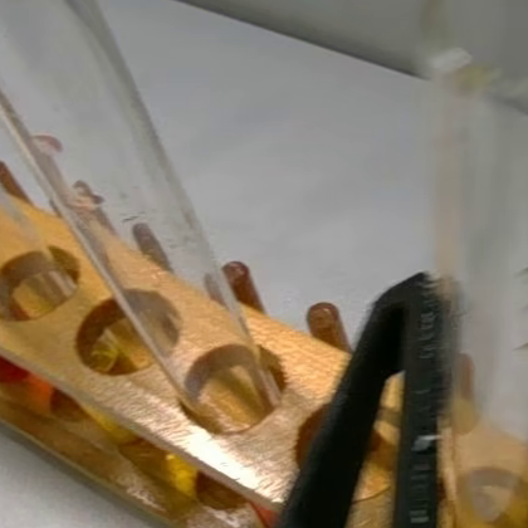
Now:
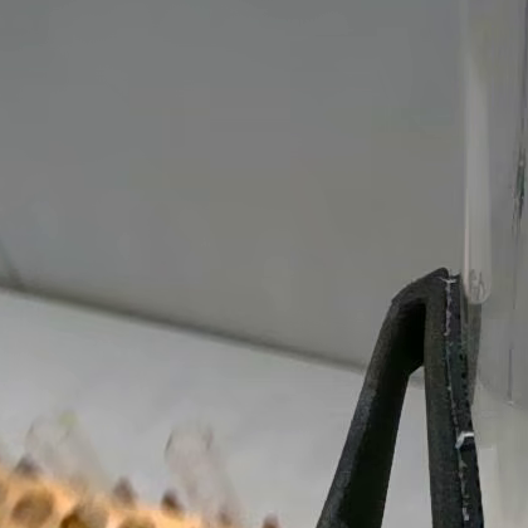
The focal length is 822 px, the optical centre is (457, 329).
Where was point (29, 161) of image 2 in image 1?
out of view
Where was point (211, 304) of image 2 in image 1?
out of view
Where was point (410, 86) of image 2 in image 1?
out of view
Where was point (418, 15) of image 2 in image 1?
out of view
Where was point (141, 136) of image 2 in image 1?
out of view
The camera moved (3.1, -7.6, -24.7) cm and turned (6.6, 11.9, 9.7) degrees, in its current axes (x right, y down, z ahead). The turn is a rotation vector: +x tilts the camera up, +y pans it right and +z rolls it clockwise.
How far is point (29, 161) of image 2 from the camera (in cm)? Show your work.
In image 1: out of view, so can't triangulate
Depth by eye ≈ 54.5 cm
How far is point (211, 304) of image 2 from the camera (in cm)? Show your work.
In image 1: out of view, so can't triangulate
Depth by eye ≈ 60.3 cm
